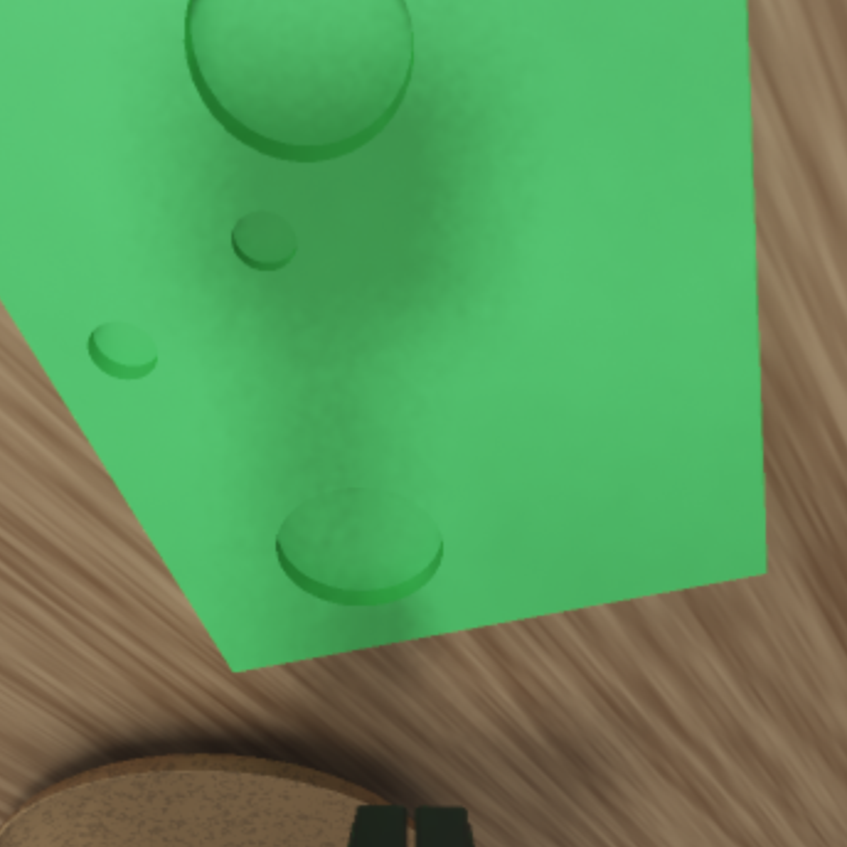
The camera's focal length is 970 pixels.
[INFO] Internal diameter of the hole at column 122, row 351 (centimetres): 1.4
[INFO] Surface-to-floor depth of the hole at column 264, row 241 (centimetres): 0.3
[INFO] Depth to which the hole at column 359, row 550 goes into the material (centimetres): 0.6
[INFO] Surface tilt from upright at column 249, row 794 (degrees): 90
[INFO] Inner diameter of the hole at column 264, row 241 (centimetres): 1.2
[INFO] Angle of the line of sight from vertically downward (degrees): 38
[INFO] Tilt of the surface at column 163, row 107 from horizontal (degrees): 0
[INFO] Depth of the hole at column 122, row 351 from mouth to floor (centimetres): 0.5
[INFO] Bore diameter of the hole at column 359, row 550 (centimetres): 4.1
